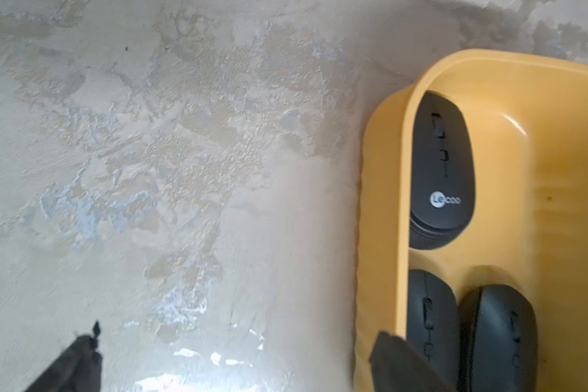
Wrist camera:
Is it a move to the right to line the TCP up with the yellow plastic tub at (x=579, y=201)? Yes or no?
Yes.
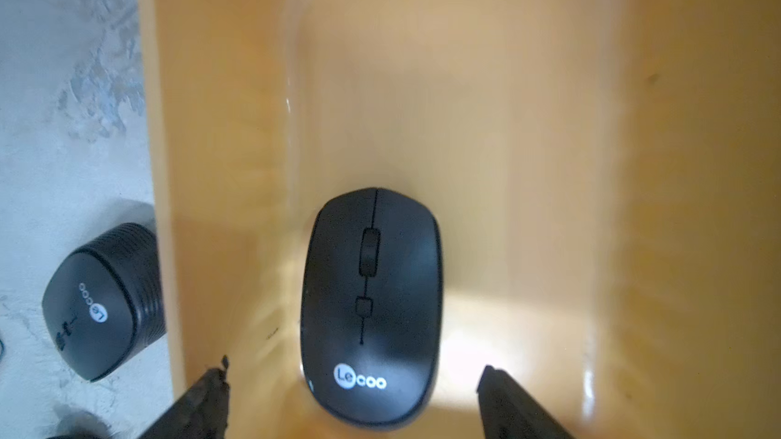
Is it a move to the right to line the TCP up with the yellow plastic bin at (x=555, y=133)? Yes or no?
Yes.
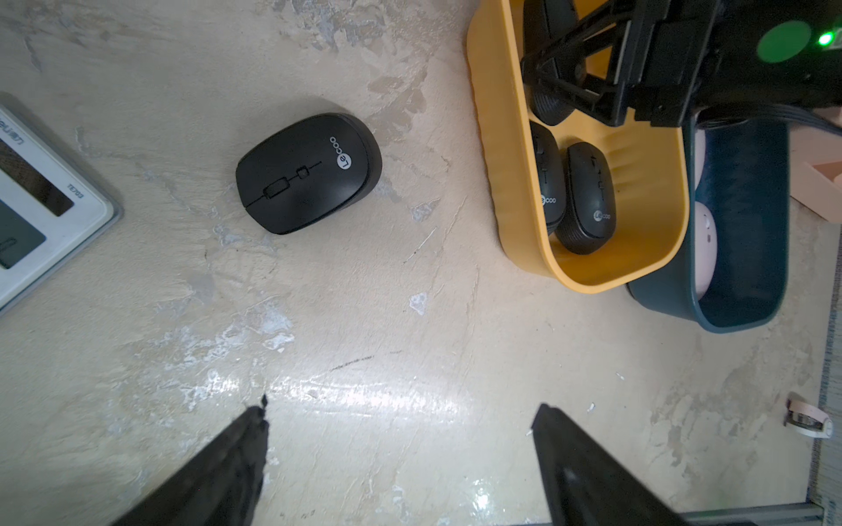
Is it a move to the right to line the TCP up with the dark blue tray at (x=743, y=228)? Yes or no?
Yes.
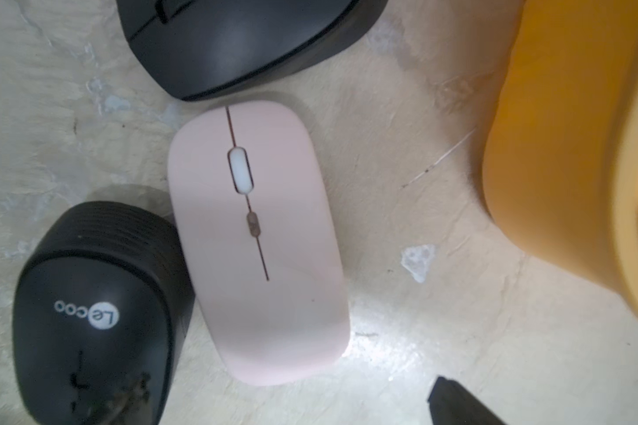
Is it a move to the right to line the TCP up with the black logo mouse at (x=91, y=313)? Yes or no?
No.
